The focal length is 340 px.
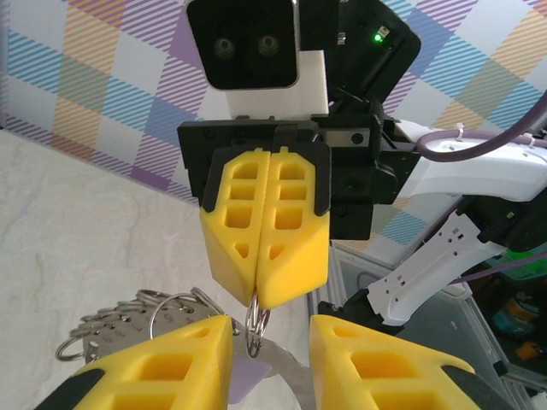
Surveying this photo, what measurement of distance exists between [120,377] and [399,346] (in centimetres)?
5.6

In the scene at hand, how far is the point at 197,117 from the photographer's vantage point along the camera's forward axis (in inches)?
27.02

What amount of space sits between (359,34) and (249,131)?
0.10 metres

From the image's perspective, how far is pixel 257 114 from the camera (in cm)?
17.8

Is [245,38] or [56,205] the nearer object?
[245,38]

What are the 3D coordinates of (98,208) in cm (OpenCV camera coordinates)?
(-30.5, 0.5, 60.0)

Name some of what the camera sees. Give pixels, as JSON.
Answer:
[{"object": "grey hoop", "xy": [289, 366]}, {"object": "key", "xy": [244, 383]}]

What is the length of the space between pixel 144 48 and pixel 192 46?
90 millimetres

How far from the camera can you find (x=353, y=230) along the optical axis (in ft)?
0.61

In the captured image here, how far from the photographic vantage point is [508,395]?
74.0 cm

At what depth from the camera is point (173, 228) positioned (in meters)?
0.65

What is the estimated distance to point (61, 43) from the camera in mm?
604

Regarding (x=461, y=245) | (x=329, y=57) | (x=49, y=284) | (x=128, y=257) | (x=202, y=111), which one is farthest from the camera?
(x=202, y=111)

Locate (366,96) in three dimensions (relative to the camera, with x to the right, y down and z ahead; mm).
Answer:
(68, -76, 234)

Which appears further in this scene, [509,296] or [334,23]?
[509,296]

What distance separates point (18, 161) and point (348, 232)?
64.4 centimetres

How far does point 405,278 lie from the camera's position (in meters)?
0.50

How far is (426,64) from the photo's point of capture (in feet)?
2.03
